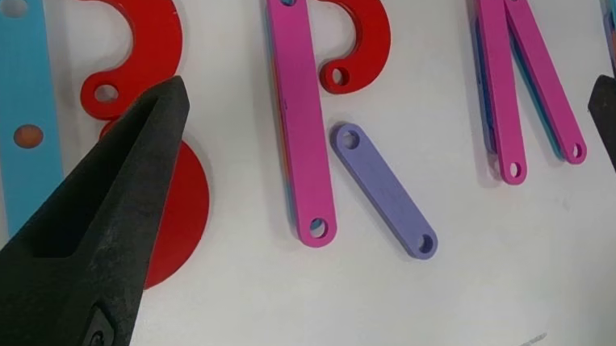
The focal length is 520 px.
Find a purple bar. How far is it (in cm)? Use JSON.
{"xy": [385, 189], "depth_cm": 27.4}
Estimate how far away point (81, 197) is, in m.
0.085
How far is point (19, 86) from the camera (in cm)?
19.6
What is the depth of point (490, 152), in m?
0.323
